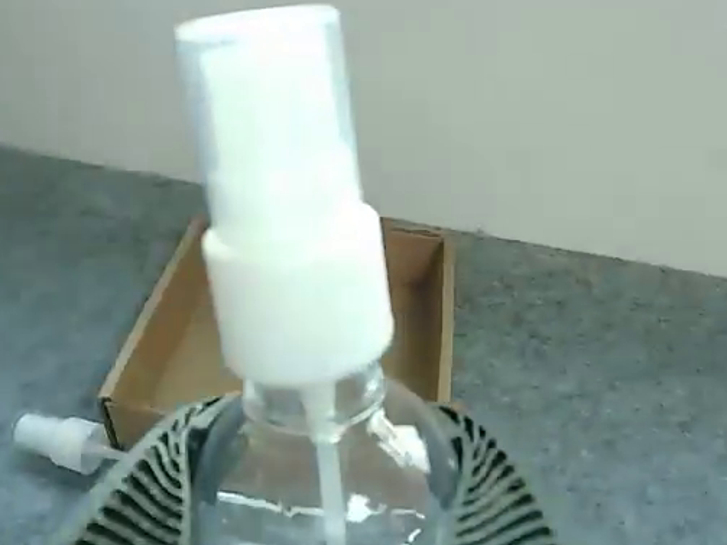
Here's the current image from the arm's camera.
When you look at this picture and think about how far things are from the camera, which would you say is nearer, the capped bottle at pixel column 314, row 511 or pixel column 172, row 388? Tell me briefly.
Closer: the capped bottle at pixel column 314, row 511
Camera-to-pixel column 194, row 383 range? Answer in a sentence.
Its depth is about 34.6 cm.
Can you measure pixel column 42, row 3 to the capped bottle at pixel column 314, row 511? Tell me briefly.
47.1 cm or so.
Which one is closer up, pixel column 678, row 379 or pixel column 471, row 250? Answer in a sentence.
It looks like pixel column 678, row 379 is nearer.
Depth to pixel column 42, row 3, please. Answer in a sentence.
It's about 45.1 cm away.
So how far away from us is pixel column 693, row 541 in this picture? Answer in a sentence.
The camera is 29.8 cm from pixel column 693, row 541.
